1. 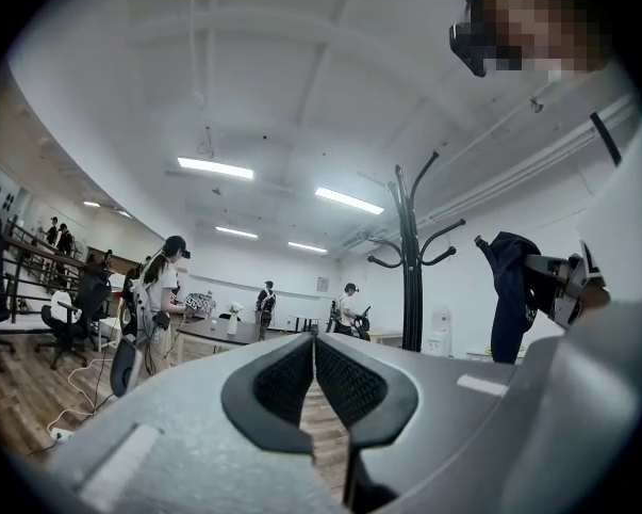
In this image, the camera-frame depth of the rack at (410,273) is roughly 44 cm.
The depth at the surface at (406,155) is 245 cm.
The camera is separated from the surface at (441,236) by 277 cm.
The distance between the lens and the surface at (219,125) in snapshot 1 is 197 cm.
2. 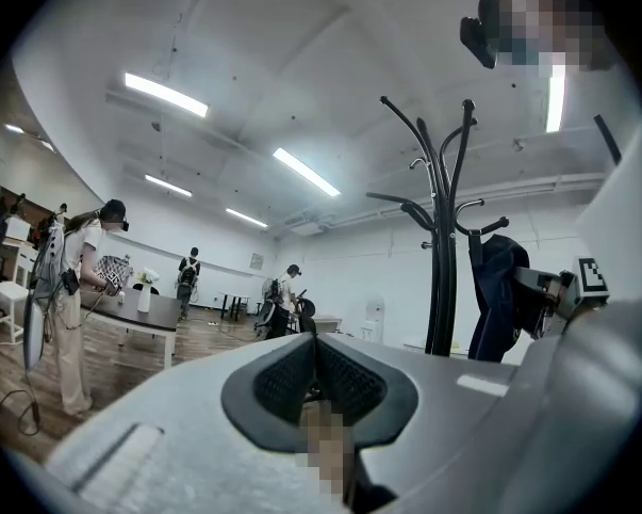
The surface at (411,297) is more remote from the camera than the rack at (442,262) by 227 cm.
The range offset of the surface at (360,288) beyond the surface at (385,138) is 95 cm.
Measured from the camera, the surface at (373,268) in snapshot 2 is 321 cm away.
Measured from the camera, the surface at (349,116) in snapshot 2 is 201 cm away.
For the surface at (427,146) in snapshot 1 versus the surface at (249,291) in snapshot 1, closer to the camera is the surface at (427,146) in snapshot 1.
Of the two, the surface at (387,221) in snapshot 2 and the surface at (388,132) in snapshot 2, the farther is the surface at (387,221) in snapshot 2.
